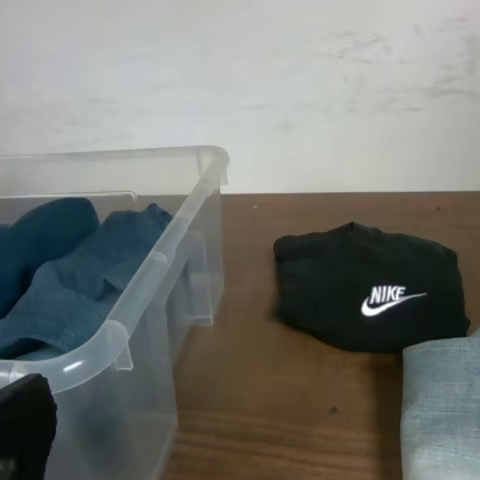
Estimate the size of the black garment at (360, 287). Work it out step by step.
Physical span ~ 15.3 cm
Opposite edges: (279, 291), (460, 283)
Span in the image = sqrt((460 - 279)**2 + (291 - 283)**2) = 181 px
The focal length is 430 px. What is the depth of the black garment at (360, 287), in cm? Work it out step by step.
Distance from the camera = focal length * physical span / span in the image = 430 * 15.3 / 181 = 36.3 cm
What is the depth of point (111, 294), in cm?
27.2
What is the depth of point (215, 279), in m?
0.394
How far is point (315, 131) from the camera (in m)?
0.568
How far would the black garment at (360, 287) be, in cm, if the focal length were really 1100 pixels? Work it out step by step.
Distance from the camera = focal length * physical span / span in the image = 1100 * 15.3 / 181 = 93.0 cm
